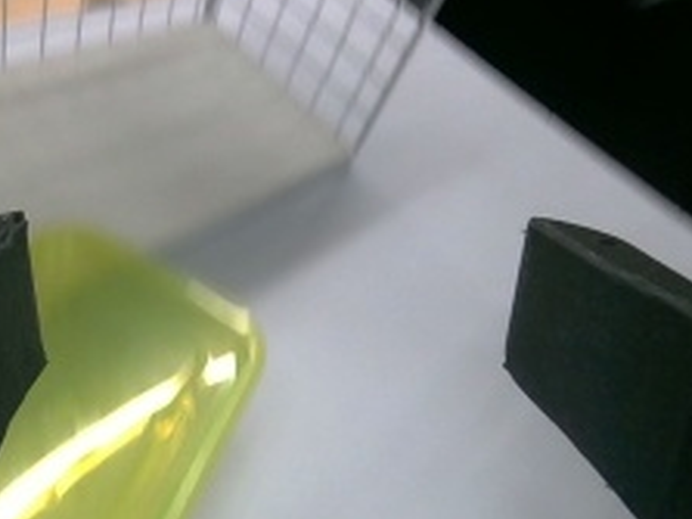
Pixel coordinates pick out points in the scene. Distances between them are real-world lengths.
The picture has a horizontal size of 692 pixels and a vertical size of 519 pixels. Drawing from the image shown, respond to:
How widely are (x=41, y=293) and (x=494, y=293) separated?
271mm

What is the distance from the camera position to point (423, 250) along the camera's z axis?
1.397 ft

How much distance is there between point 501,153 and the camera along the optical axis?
1.743 feet

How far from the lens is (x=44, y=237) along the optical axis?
0.26 meters

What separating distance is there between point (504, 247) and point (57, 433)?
1.036 feet

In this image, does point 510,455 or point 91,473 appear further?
point 510,455

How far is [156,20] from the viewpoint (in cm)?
45.3

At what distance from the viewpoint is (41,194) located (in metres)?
0.32

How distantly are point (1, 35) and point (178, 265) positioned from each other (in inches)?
7.38

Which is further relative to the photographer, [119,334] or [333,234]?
[333,234]

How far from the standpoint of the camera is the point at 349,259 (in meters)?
0.40

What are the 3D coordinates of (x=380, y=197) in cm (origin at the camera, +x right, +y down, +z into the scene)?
(2.0, -3.9, 44.2)

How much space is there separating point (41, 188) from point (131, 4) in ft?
0.64

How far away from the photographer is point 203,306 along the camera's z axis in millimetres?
271

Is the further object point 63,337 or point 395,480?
point 395,480

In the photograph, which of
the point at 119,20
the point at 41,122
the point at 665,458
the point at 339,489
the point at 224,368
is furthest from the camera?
the point at 119,20

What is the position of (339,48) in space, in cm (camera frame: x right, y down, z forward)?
(-0.7, -16.7, 54.5)

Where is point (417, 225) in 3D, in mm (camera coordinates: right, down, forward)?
(43, -21, 438)

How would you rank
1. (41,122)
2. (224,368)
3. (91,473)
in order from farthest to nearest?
(41,122)
(224,368)
(91,473)

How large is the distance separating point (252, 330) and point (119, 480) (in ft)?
0.27

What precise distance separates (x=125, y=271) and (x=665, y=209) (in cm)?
44.3

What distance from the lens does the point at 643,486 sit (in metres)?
0.09

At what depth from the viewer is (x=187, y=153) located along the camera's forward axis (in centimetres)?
37.6
